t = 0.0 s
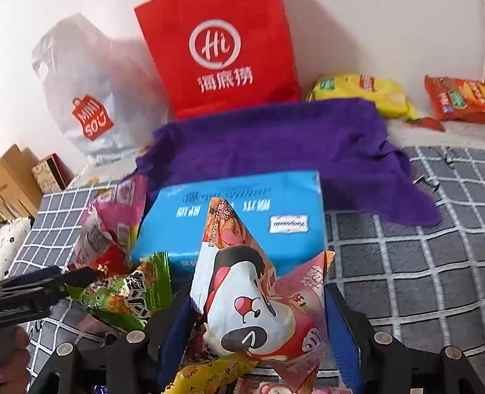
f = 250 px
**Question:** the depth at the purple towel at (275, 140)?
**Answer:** 14.1 inches

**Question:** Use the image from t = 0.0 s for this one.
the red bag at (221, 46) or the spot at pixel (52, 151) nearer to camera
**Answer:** The red bag at (221, 46)

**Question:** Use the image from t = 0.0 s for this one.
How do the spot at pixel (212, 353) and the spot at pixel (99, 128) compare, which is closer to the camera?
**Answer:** The spot at pixel (212, 353)

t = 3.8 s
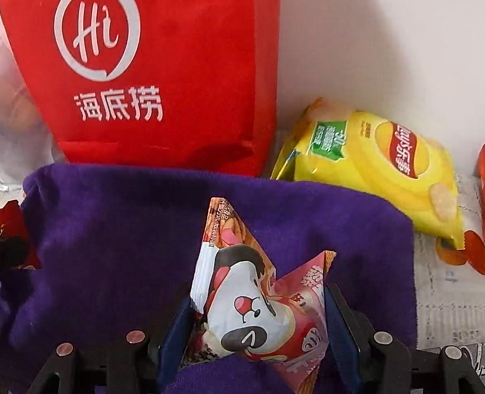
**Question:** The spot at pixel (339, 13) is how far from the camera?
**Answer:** 6.9 inches

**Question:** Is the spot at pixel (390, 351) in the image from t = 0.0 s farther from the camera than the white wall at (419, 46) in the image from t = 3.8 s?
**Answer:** Nope

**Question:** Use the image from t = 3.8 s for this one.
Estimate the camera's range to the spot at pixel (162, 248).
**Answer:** 7.2 inches

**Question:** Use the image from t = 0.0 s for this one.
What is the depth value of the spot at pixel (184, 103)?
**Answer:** 17.1 inches

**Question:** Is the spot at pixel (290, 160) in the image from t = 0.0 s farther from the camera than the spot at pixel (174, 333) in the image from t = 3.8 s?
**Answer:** Yep

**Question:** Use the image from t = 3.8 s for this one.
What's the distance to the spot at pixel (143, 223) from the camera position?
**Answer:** 7.7 inches

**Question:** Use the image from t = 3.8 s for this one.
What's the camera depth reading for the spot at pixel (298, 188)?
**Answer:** 7.0 inches

